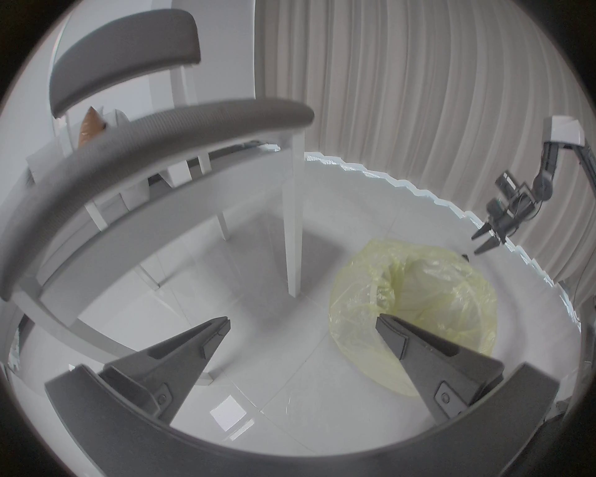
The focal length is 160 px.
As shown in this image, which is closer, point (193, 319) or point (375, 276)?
point (375, 276)

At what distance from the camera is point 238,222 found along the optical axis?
71.3 cm

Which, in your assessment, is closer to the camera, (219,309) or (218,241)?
(219,309)

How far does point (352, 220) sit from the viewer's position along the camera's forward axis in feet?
2.403

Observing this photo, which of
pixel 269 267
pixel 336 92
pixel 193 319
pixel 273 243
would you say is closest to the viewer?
pixel 193 319

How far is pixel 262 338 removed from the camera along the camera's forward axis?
0.366 meters

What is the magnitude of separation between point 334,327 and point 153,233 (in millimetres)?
226

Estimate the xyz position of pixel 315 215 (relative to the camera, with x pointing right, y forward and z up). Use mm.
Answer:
(82, 760, 115)

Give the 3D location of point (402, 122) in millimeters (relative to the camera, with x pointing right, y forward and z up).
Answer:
(747, 869, 841)

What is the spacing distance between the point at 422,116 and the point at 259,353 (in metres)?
1.530

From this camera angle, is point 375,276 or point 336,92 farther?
point 336,92

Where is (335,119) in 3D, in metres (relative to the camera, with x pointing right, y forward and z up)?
(0.316, 1.163, 1.025)

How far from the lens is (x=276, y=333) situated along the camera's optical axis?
14.87 inches

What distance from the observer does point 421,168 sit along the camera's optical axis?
945 mm

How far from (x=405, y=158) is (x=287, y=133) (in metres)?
1.233

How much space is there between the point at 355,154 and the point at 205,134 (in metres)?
1.424

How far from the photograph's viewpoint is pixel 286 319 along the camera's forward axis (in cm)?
40.6

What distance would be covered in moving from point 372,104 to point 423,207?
2.795 feet

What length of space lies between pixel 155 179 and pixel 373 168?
6.415 ft

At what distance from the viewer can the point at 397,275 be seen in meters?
0.236

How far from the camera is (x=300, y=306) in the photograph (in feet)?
1.430

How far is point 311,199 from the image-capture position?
86.6cm

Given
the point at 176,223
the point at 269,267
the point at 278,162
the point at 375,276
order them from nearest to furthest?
1. the point at 176,223
2. the point at 278,162
3. the point at 375,276
4. the point at 269,267
